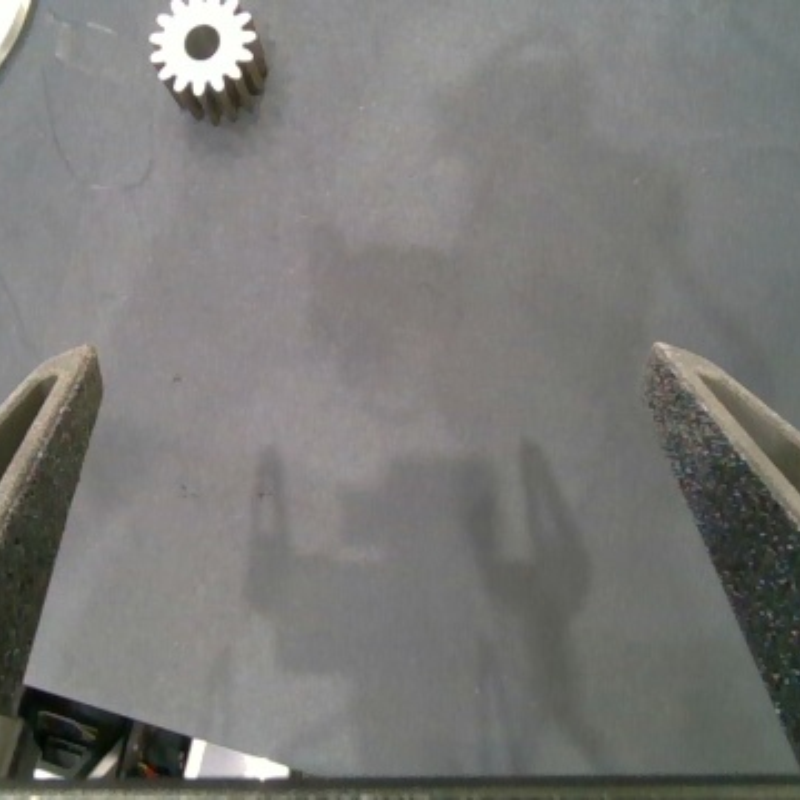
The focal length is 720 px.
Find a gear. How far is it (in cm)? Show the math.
Position in the image: (210, 56)
Edge pixels: (154, 62), (265, 62)
Apparent size = 265 - 154 = 111 px
Actual size: about 4.3 cm
Distance = focal length * actual size / apparent size = 720 * 4.3 / 111 = 27.9 cm
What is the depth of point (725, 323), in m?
0.27
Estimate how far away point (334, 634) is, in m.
0.28
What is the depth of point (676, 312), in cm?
27.2
